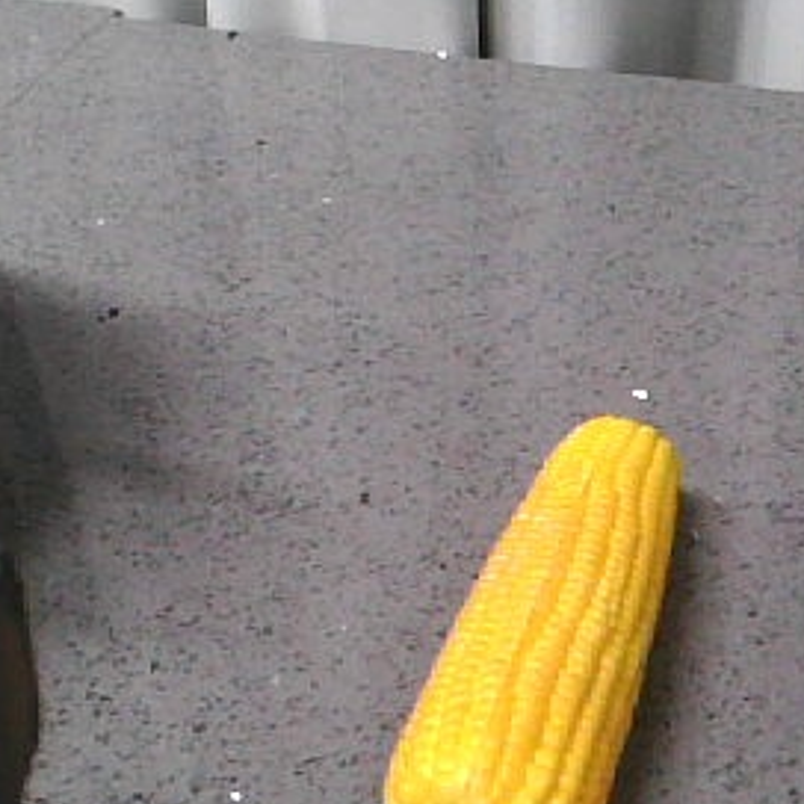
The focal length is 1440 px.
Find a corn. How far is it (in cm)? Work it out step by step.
Pixel: (512, 737)
Endpoints: (454, 628), (632, 699)
Apparent size = sqrt((632 - 454)^2 + (699 - 628)^2) = 192 px
Actual size ≈ 4.8 cm
Distance from the camera = focal length * actual size / apparent size = 1440 * 4.8 / 192 = 36.0 cm
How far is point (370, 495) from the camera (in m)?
0.472
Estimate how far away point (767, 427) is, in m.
0.499
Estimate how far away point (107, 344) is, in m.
0.543
